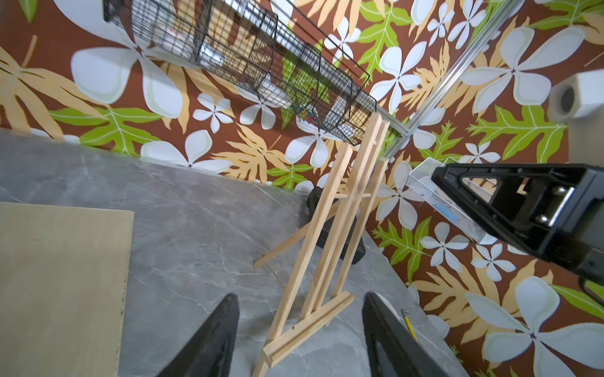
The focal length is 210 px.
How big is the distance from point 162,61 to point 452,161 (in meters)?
0.904

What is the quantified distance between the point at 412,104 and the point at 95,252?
98.4 centimetres

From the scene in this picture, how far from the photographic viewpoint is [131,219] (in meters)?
0.389

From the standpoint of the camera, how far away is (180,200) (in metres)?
0.485

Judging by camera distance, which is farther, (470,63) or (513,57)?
(470,63)

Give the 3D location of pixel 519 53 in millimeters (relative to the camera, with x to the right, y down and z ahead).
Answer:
(686, -392, 659)

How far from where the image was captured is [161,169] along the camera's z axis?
0.522 metres

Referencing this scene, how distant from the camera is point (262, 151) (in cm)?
68.2

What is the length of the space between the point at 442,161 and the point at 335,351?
70.2 centimetres

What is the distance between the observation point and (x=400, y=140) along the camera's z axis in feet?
2.944

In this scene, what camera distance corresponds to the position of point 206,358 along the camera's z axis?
64mm

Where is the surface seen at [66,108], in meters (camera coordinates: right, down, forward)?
(-0.474, -0.148, 0.426)

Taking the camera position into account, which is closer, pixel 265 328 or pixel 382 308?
pixel 382 308

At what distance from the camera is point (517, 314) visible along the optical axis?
0.568 metres

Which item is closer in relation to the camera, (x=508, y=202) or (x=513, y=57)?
(x=508, y=202)

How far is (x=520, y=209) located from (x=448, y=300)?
684 millimetres

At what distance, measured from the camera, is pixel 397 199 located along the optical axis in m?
0.892
